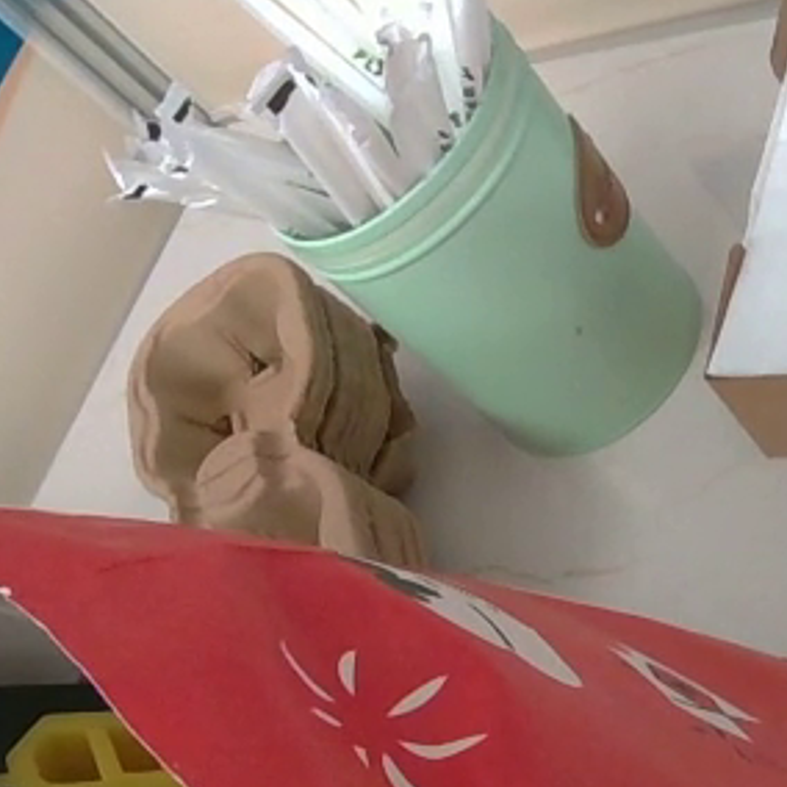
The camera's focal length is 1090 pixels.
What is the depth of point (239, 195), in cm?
36.2
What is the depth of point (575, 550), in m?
0.447
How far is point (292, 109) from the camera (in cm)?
30.1
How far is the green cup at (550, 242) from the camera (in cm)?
40.2
